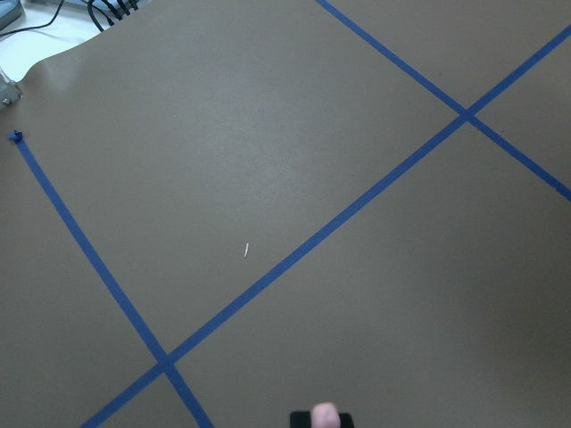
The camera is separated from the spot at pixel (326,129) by 45.2 cm.
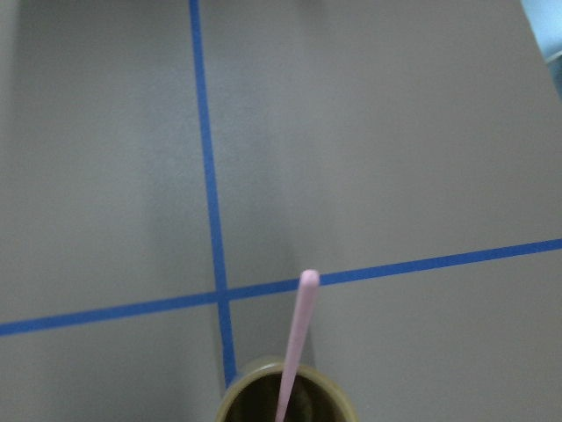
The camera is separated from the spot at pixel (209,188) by 38.9 cm.
